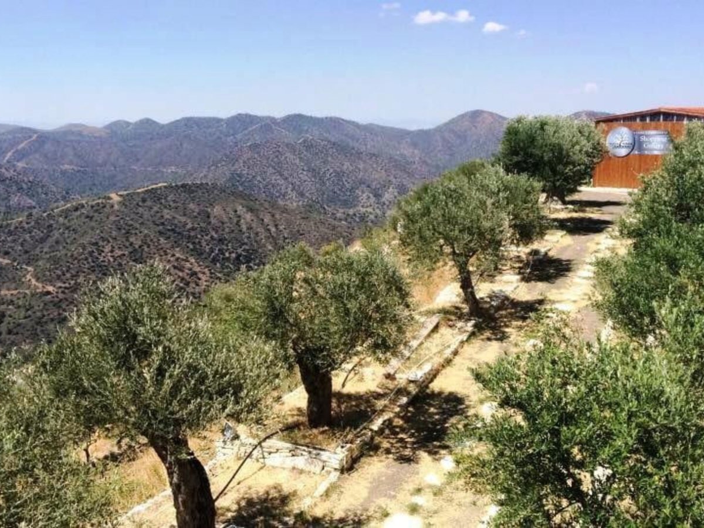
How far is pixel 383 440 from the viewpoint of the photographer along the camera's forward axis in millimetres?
23502

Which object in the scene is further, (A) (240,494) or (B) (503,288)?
(B) (503,288)

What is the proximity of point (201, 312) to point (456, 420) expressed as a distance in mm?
11546

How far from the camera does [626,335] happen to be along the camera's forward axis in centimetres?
2021

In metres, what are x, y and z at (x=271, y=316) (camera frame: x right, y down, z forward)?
(-3.23, 2.09, 22.05)

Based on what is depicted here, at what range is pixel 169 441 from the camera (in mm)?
15971

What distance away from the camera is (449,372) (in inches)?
1150

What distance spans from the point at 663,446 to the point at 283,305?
45.8 feet

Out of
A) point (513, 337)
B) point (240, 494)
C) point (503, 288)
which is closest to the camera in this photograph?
point (240, 494)

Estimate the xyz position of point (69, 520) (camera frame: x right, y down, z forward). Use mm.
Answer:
(-6626, 6011, 12679)

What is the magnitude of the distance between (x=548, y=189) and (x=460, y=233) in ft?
79.6

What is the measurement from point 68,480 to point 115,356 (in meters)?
3.69

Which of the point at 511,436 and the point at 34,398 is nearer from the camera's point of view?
the point at 511,436

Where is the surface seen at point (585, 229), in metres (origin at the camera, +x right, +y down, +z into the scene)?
(20.74, -3.11, 51.44)

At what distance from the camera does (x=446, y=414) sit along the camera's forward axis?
25.2m

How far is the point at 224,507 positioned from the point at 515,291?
82.9 ft

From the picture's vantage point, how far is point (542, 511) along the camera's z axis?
12.1 meters

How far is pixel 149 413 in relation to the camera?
14.9 meters

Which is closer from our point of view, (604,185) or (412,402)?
(412,402)

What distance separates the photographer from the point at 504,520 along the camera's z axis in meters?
12.2

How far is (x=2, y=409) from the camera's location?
608 inches

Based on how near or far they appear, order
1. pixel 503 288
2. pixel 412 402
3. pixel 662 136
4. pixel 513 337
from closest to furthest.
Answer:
pixel 412 402
pixel 513 337
pixel 503 288
pixel 662 136

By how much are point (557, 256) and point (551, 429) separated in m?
34.6
